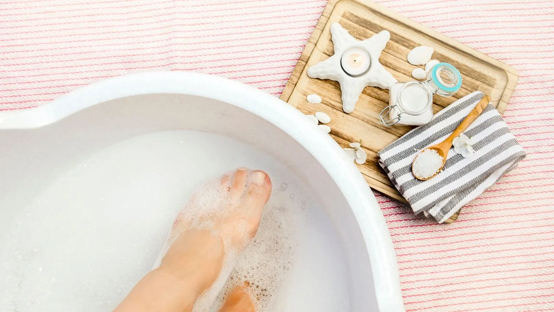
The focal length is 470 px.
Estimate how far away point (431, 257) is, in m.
0.675
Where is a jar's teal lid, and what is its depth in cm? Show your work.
Location: (439, 81)
Edge pixels: (433, 66), (458, 89)
Span in pixels = √((458 − 433)² + (89 − 66)²) = 34 px
Physical span ≈ 4.6 cm
Depth = focal length × physical span / span in pixels = 470 × 4.6 / 34 = 63.6 cm
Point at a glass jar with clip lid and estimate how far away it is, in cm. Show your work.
Location: (420, 96)
Edge pixels: (381, 122), (457, 70)
Span in pixels = √((457 − 381)² + (122 − 70)²) = 92 px
Physical span ≈ 12.4 cm
Depth = focal length × physical span / span in pixels = 470 × 12.4 / 92 = 63.3 cm
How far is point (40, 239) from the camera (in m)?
0.669
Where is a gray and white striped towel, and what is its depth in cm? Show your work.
Location: (456, 166)
Edge pixels: (397, 187), (508, 130)
Span in pixels = √((508 − 397)² + (187 − 130)²) = 125 px
Physical span ≈ 17.0 cm
Depth = focal length × physical span / span in pixels = 470 × 17.0 / 125 = 63.9 cm
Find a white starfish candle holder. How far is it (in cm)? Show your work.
Location: (354, 65)
Edge pixels: (339, 84), (383, 30)
Span in pixels = √((383 − 339)² + (84 − 30)²) = 70 px
Physical span ≈ 9.4 cm
Depth = focal length × physical span / span in pixels = 470 × 9.4 / 70 = 63.1 cm
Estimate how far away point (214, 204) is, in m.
0.703
